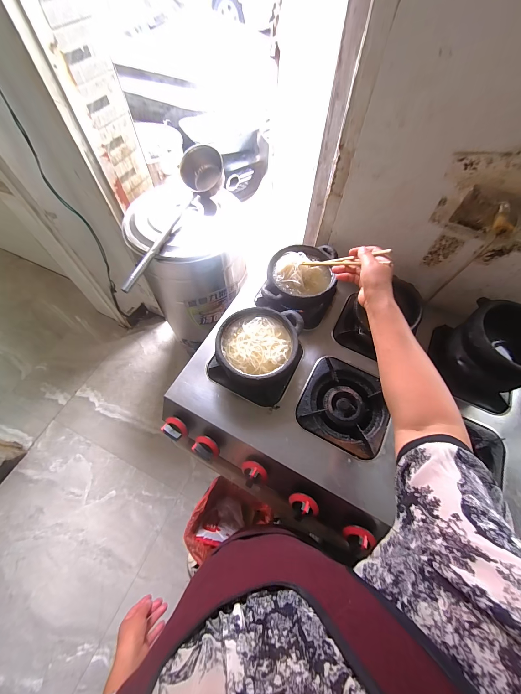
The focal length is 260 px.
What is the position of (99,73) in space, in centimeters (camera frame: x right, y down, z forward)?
(-51.6, -87.6, 84.3)

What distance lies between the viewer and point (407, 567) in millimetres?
221

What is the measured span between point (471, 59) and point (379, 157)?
16.0cm

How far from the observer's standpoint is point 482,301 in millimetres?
538

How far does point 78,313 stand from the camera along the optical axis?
221.4cm

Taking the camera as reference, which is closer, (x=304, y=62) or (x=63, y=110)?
(x=63, y=110)

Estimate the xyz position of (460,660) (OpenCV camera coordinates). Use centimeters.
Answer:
(11.6, 18.3, 15.4)

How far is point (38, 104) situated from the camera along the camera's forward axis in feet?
2.50

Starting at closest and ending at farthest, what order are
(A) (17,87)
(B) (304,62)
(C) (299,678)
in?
(C) (299,678), (A) (17,87), (B) (304,62)

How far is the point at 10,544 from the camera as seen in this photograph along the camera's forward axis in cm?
111.3

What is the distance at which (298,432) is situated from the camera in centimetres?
53.4

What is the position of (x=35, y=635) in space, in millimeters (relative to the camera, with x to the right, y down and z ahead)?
(-838, 1078, 982)

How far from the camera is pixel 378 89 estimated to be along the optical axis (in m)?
0.44

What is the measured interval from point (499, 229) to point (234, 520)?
1239 millimetres

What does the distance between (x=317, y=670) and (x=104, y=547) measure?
52.47 inches

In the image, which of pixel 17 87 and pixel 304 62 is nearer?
pixel 17 87

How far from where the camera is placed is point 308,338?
0.65m

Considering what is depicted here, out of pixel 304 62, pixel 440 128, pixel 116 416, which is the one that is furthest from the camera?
pixel 116 416

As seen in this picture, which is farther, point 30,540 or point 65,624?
point 30,540

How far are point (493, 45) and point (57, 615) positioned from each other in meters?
1.94

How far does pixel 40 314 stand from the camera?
188.1 cm

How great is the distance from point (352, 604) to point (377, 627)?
0.03 metres

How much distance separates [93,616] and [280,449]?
1.21m
